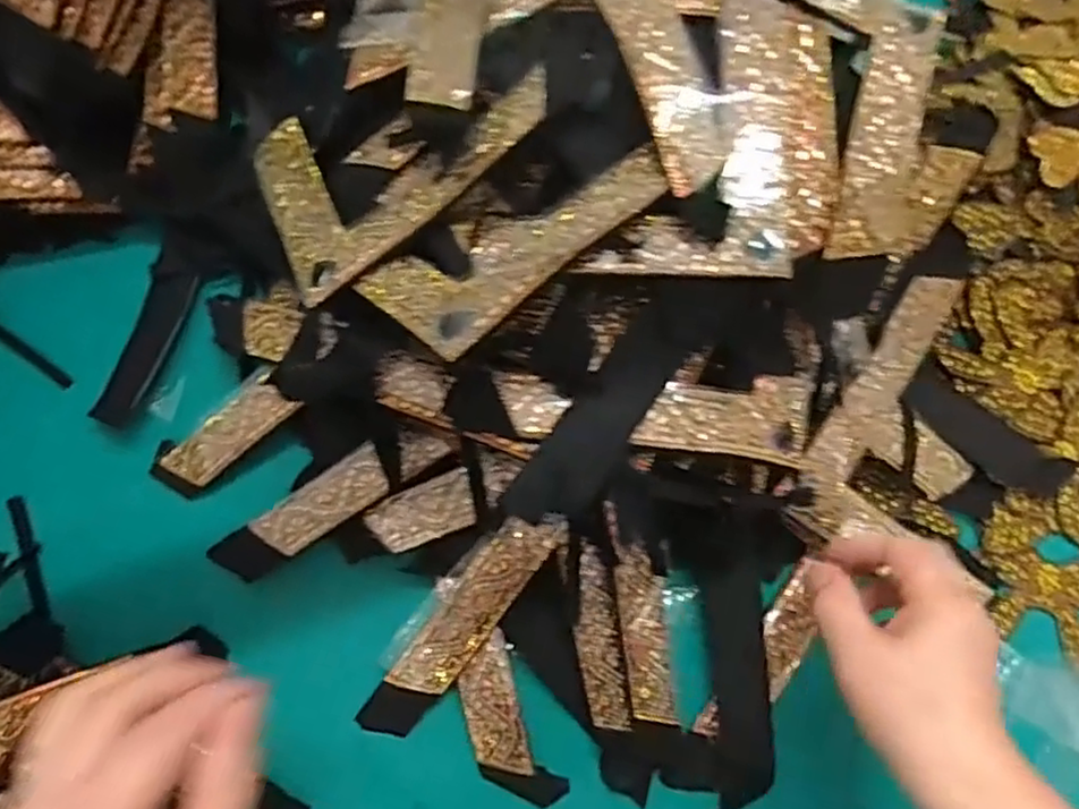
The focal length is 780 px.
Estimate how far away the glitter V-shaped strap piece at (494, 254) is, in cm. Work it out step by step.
Edges: (380, 309), (666, 181)
Actual size ~ 14.0 cm
Apparent size = sqrt((666 - 380)**2 + (309 - 181)**2) = 313 px
Distance from the camera = focal length * actual size / apparent size = 780 * 14.0 / 313 = 34.9 cm
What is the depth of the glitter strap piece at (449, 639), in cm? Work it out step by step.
Edges: (550, 515), (379, 731)
Actual size ~ 15.0 cm
Apparent size = sqrt((550 - 379)**2 + (731 - 515)**2) = 275 px
Distance from the camera = focal length * actual size / apparent size = 780 * 15.0 / 275 = 42.5 cm
